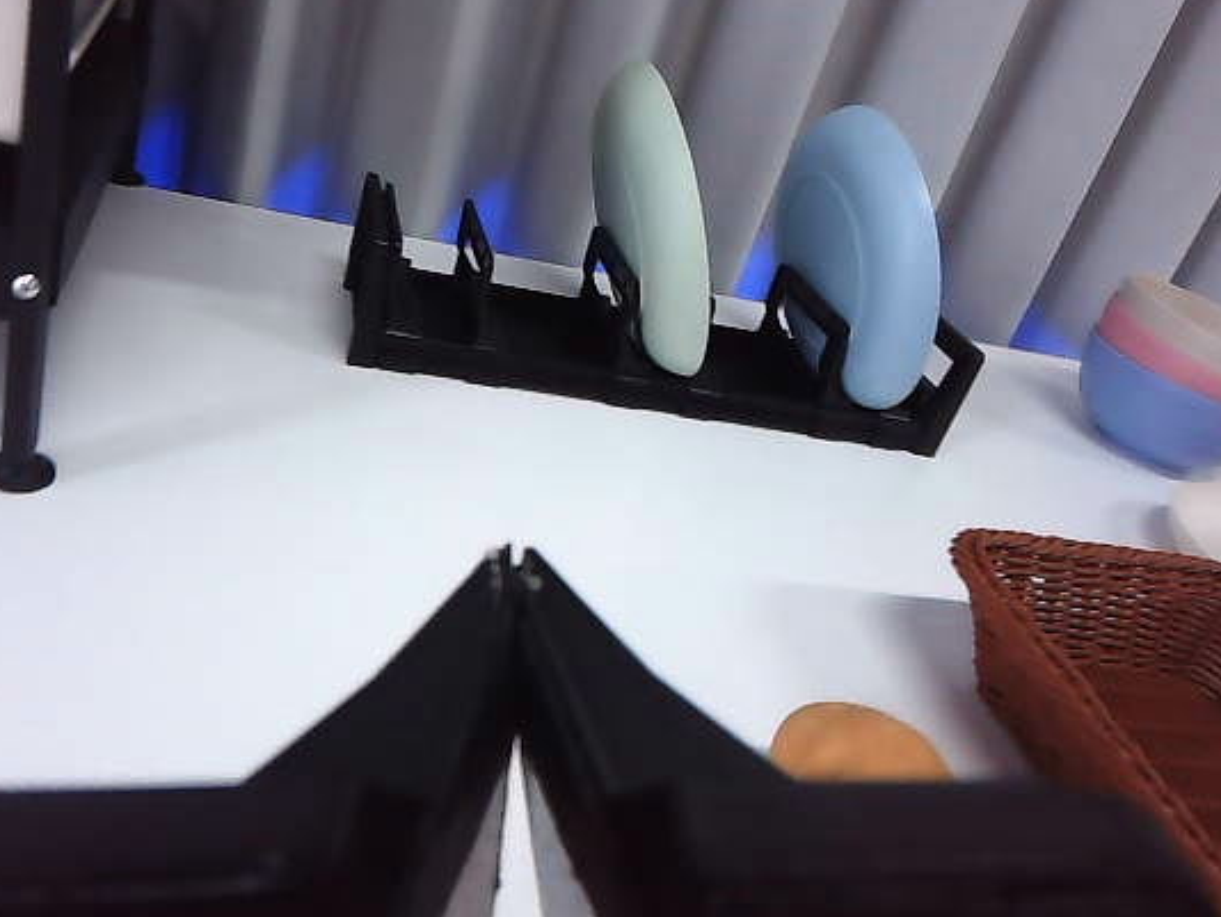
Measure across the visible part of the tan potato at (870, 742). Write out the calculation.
Real span ≈ 5.2 cm
Opposite edges: (773, 742), (929, 742)
Span in pixels = 929 - 773 = 156 px
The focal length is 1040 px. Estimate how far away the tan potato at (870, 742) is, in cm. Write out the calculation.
Distance from the camera = focal length × real span / span in pixels = 1040 × 5.2 / 156 = 34.7 cm
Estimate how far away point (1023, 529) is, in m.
0.659
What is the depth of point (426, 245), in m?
0.809
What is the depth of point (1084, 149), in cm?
89.2
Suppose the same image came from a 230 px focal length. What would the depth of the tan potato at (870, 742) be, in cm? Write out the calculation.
Distance from the camera = focal length × real span / span in pixels = 230 × 5.2 / 156 = 7.7 cm
